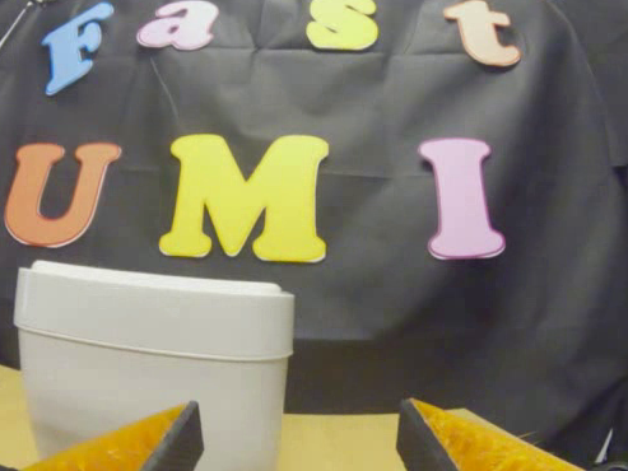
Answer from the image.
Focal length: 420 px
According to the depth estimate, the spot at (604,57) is seventy-six centimetres from the camera.
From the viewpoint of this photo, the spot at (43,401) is twenty-one centimetres away.
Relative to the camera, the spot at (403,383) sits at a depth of seventy-six centimetres.
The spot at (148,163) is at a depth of eighty-six centimetres.
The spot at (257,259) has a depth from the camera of eighty-one centimetres.
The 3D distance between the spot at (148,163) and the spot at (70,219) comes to twenty-four centimetres.
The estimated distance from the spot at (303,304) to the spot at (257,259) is fourteen centimetres.
